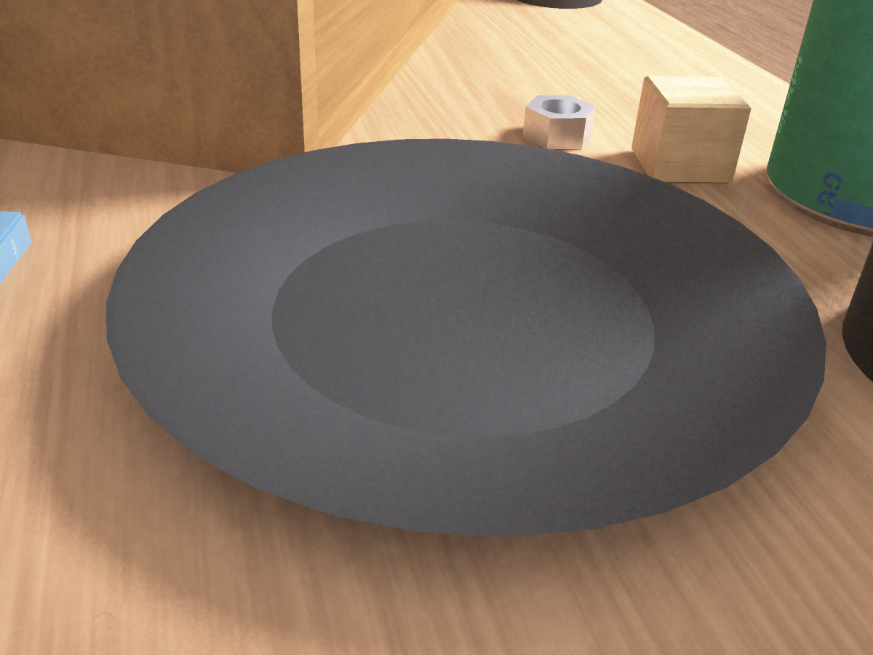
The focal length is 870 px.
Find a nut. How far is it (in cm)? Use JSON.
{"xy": [558, 125], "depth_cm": 34.9}
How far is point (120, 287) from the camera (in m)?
0.228
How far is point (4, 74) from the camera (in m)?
0.325
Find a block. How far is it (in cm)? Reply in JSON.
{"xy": [690, 129], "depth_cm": 32.0}
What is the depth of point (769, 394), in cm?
20.5
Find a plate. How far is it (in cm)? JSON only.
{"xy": [465, 337], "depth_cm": 23.7}
